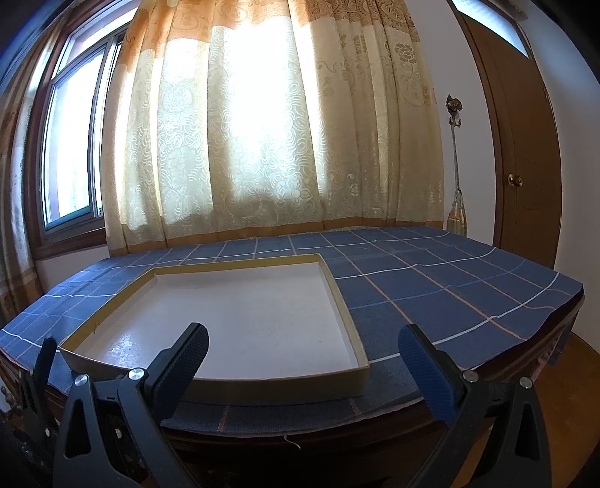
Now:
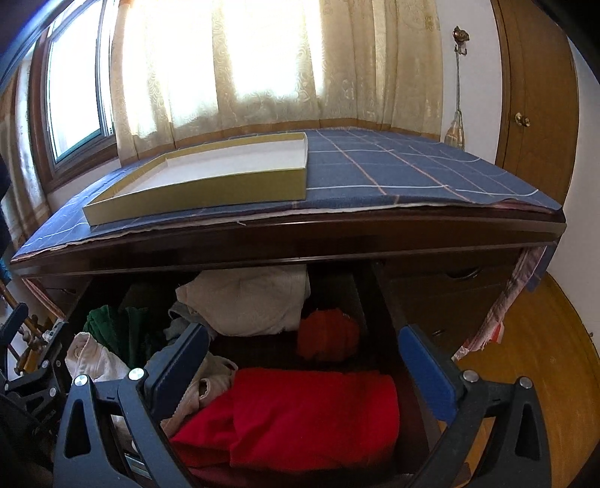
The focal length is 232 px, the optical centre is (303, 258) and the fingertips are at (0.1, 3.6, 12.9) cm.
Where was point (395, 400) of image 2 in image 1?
out of view
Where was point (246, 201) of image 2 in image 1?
[289, 402]
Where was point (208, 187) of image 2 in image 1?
[234, 387]
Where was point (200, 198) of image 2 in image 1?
[222, 397]
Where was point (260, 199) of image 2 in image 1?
[308, 401]
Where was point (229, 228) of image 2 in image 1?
[274, 444]
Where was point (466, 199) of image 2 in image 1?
[518, 337]
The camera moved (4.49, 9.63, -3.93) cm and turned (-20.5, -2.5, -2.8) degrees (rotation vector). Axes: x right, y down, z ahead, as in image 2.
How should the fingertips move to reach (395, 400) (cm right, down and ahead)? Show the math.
In image 1: out of view, so can't triangulate
Depth by eye: about 15.9 cm
Right of the camera: about 7.8 cm
Down from the camera: about 12.2 cm
From the fingertips = (right, down, depth) - fingertips = (7.8, 12.2, 15.9) - (0.1, 3.6, 12.9) = (7.7, 8.6, 3.0) cm
Would closing now pinch that exact spot? no
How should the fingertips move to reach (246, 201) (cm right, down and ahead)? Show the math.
In image 1: (289, 402)
Lens distortion: too large to triangulate
Depth by eye: about 20.3 cm
Right of the camera: about -5.2 cm
Down from the camera: about -5.2 cm
From the fingertips = (right, down, depth) - fingertips = (-5.2, -5.2, 20.3) - (0.1, 3.6, 12.9) = (-5.3, -8.8, 7.4) cm
Would closing now pinch that exact spot? no
